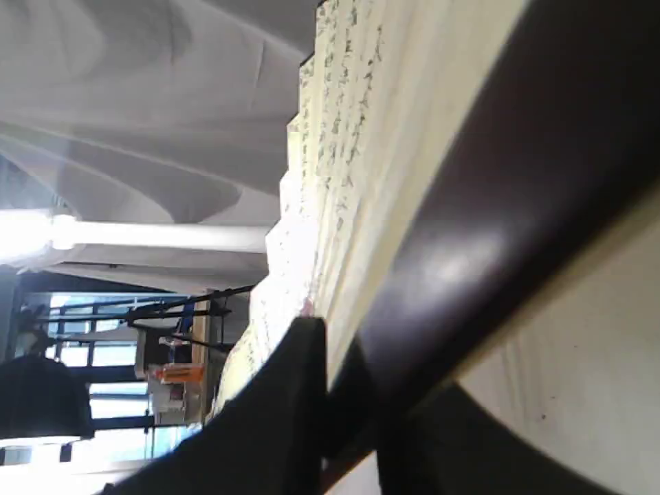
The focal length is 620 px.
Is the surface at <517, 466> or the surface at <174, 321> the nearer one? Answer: The surface at <517, 466>
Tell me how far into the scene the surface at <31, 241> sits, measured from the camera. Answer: 50 cm
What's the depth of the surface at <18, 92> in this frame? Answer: 186 cm
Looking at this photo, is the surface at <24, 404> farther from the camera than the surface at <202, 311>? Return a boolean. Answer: True
